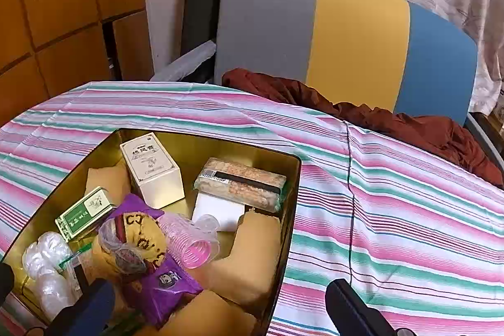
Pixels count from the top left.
**Can you tell how far the purple packet is from the camera? Roughly is fine. Tell me briefly.**
Depth: 207 millimeters.

**Can you tell how far the cream box is from the camera? Roughly is fine. Tell me briefly.**
Depth: 295 millimeters.

**Can you tell how far the gold tin is from the camera? Roughly is fine. Tell me briefly.**
Depth: 286 millimeters.

**Can you tell how far the striped tablecloth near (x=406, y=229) is from the camera? Roughly is fine. Tell me briefly.**
Depth: 282 millimeters.

**Can you tell how far the pink roller is from the camera? Roughly is fine. Tell me briefly.**
Depth: 230 millimeters.

**Not the length, the width: how wide is the cream box? Roughly is fine. Answer in a sentence.**
It measures about 54 millimeters.

